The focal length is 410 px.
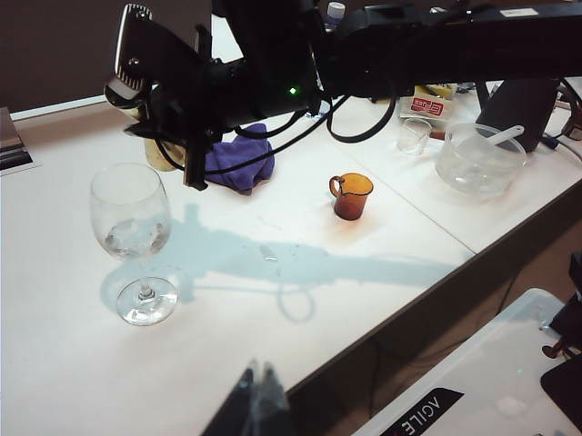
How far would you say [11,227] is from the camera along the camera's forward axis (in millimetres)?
607

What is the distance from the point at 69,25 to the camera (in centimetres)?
72.5

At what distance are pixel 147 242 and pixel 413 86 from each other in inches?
11.95

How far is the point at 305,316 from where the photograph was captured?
565 mm

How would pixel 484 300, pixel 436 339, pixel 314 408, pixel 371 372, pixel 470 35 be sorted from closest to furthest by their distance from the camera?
pixel 470 35 → pixel 314 408 → pixel 371 372 → pixel 436 339 → pixel 484 300

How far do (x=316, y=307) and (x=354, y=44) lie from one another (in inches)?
14.29

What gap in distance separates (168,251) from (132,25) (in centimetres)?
35.8

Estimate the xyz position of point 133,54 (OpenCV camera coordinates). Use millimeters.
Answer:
(-128, -128, 320)

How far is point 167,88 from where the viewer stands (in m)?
0.35

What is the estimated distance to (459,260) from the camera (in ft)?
2.23

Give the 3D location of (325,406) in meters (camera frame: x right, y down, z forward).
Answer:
(0.075, 0.534, 1.180)

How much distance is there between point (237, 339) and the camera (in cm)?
52.7

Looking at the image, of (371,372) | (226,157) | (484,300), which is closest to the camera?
(226,157)

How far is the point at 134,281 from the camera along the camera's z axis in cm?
56.8

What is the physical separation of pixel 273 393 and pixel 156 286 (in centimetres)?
21.3

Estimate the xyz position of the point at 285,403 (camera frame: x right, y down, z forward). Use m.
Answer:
(-0.015, 0.213, 0.479)

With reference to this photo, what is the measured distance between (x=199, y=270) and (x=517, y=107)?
2.484ft

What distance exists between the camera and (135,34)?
322 millimetres

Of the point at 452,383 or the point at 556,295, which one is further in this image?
the point at 556,295

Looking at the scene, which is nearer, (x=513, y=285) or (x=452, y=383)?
(x=452, y=383)

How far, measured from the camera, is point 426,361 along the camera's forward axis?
1.32m

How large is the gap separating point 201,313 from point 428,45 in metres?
0.41

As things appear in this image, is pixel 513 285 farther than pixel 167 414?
Yes
